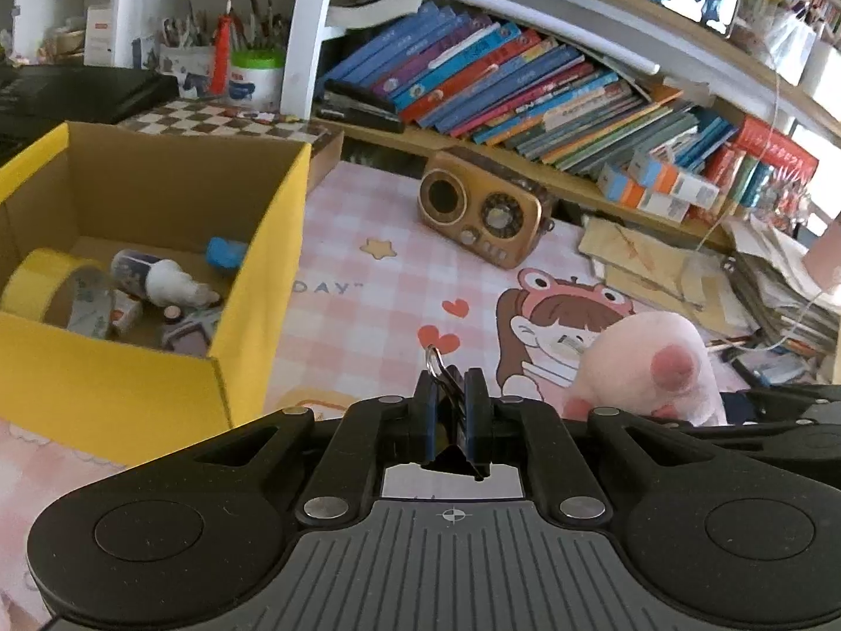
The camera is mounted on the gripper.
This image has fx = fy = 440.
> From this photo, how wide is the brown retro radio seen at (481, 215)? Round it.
9 centimeters
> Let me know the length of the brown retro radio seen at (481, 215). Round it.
13 centimeters
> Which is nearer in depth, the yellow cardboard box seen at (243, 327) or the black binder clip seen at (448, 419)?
the black binder clip
